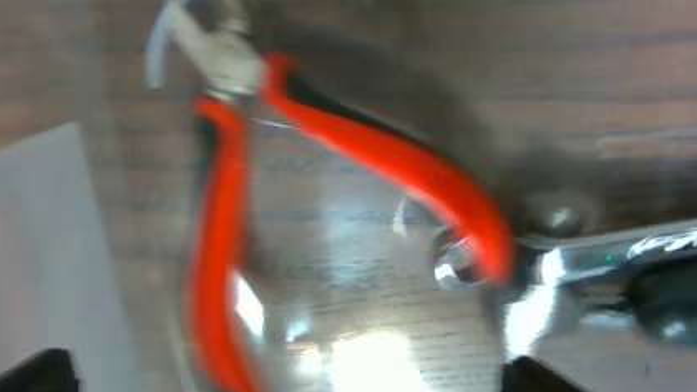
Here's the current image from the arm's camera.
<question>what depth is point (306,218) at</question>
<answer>15.5cm</answer>
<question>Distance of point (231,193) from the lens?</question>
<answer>15.0cm</answer>
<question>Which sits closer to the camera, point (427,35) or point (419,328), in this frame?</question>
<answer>point (427,35)</answer>
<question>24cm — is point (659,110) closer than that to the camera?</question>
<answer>yes</answer>
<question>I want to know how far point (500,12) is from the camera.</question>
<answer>14.1cm</answer>
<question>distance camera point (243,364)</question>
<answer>16.8cm</answer>
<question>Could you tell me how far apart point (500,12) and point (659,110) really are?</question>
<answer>5.1cm</answer>
